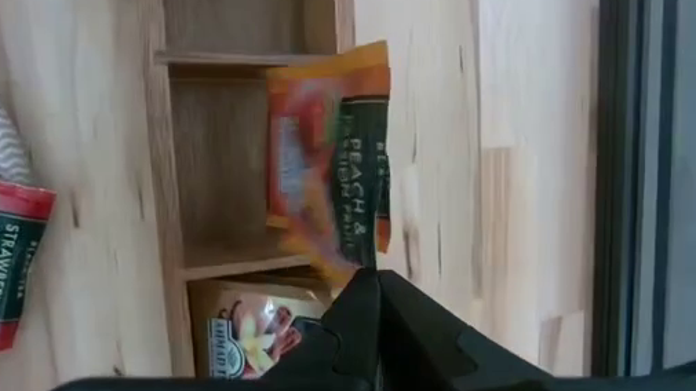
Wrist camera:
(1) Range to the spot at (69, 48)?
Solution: About 0.181 m
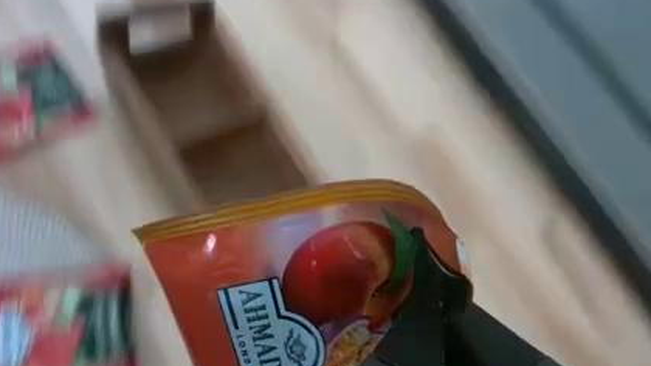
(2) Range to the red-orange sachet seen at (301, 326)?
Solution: About 0.108 m
